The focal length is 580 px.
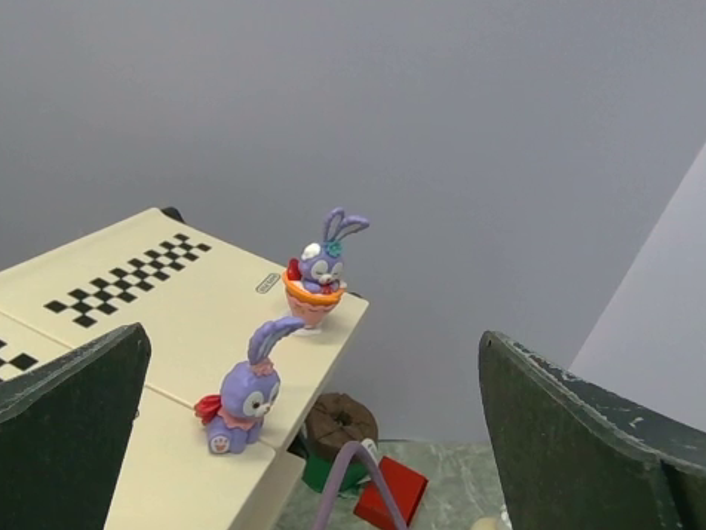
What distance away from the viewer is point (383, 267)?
864 millimetres

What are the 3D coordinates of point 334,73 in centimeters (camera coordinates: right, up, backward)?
(-2.3, 22.9, -69.9)

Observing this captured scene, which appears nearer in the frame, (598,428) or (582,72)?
(598,428)

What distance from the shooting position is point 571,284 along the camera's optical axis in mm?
990

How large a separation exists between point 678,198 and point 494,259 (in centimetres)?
31.7

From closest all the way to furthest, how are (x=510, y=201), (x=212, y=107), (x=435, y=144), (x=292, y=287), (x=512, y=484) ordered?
1. (x=512, y=484)
2. (x=292, y=287)
3. (x=212, y=107)
4. (x=435, y=144)
5. (x=510, y=201)

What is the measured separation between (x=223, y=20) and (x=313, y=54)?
0.361 feet

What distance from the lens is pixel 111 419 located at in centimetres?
12.6

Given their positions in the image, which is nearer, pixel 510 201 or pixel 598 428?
pixel 598 428

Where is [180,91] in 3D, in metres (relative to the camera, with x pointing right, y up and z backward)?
(-0.196, 0.196, -0.651)

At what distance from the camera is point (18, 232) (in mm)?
671

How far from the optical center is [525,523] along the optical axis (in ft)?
0.369

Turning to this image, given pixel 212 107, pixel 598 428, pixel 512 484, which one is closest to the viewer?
pixel 598 428

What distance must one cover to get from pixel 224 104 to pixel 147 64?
95 mm

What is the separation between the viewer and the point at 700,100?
0.872 metres

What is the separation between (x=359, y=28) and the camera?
68.1cm

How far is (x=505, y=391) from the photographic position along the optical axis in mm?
127

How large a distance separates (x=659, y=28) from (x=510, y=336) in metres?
0.512

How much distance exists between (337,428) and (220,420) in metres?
0.572

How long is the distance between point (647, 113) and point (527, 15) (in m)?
0.262

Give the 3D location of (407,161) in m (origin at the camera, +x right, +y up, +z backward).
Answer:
(0.072, 0.139, -0.787)

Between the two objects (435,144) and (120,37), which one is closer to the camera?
(120,37)

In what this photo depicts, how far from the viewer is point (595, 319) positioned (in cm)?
105.1
